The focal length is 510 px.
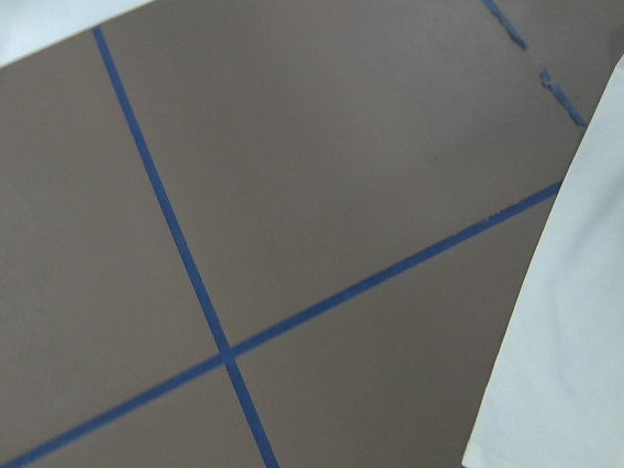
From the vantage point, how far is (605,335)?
1.427ft

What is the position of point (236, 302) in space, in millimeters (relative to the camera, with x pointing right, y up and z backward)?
(-69, -63, -467)

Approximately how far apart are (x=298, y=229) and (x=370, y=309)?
0.10 meters

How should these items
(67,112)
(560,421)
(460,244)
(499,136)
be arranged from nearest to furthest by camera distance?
(560,421), (460,244), (499,136), (67,112)

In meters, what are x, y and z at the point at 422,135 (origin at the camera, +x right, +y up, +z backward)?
(0.110, 0.098, -0.508)

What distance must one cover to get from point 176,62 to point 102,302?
269 mm

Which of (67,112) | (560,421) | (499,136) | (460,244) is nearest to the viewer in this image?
(560,421)

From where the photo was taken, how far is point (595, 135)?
49.5 cm

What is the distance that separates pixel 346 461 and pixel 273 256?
0.614ft

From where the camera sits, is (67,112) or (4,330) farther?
(67,112)

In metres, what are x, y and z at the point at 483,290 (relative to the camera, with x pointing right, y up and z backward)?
(0.153, -0.050, -0.455)

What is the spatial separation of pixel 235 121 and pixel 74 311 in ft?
0.79

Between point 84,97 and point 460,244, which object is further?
point 84,97

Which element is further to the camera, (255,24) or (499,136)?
(255,24)

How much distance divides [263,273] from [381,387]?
0.15 m

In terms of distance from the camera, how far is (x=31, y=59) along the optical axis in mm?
572

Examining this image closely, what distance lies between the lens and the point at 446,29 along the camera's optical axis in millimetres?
546

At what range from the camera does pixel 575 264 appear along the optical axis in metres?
0.46

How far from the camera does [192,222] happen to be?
1.625ft

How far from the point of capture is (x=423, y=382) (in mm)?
434

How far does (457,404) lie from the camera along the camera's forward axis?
426 millimetres

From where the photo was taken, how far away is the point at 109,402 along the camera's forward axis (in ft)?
1.46
